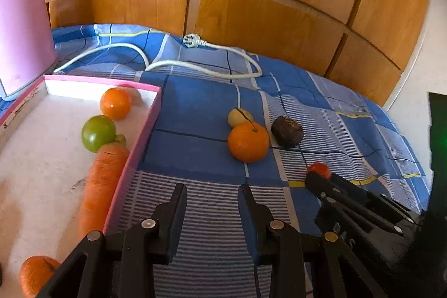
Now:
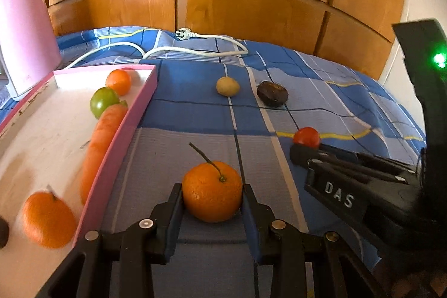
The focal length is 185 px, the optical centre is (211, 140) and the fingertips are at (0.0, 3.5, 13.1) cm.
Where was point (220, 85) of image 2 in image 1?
[232, 116]
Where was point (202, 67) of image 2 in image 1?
[211, 87]
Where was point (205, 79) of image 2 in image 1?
[215, 104]
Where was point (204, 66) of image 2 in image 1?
[214, 86]
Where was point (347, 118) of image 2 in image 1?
[355, 159]
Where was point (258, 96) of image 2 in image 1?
[272, 133]
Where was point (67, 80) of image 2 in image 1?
[59, 87]
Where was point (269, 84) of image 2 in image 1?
[285, 121]
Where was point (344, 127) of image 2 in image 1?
[352, 171]
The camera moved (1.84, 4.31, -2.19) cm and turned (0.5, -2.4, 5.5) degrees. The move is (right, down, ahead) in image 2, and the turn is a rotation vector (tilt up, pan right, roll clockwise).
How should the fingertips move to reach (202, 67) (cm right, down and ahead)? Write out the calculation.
In image 1: (211, 87)
Lens distortion: too large to triangulate
Depth by eye ≈ 25.9 cm
Right of the camera ≈ -1.4 cm
Down from the camera ≈ -10.9 cm
Offset = (right, down, depth) − fingertips = (-1.4, -10.9, 25.9) − (0.0, 3.5, 13.1) = (-1.4, -14.4, 12.8) cm
If I closed now, would that point be between the fingertips? no
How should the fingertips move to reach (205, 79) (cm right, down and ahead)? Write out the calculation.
In image 1: (215, 104)
Lens distortion: too large to triangulate
Depth by eye ≈ 24.3 cm
Right of the camera ≈ -0.8 cm
Down from the camera ≈ -8.4 cm
Offset = (right, down, depth) − fingertips = (-0.8, -8.4, 24.3) − (0.0, 3.5, 13.1) = (-0.8, -11.9, 11.2) cm
If I closed now, would that point be between the fingertips? no
